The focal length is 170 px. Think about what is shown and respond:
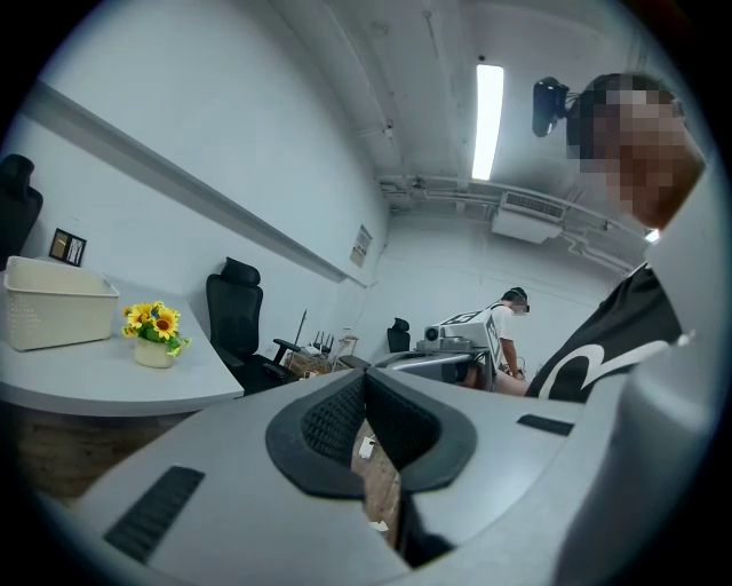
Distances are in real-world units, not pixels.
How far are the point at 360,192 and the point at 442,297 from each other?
1898 mm

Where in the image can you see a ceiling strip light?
[488,105]

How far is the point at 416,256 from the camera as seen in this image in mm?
2807

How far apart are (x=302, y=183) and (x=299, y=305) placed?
1.24 metres

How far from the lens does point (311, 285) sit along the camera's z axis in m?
1.96

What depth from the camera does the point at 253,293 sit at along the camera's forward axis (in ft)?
4.08

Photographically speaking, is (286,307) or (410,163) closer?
(286,307)

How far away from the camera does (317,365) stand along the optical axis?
5.731 feet

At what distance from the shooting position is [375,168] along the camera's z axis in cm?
225.3

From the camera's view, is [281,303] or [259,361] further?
[281,303]

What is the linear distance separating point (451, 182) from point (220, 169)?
2744 mm

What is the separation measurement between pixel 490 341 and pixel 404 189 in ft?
9.31

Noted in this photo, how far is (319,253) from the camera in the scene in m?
1.74

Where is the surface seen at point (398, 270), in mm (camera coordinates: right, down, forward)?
(576, -289, 2864)

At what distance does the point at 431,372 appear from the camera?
15.5 cm

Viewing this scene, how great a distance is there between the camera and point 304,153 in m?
1.23

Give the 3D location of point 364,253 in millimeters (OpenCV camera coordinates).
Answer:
(-2, -524, 2598)

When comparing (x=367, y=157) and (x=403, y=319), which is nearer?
(x=367, y=157)
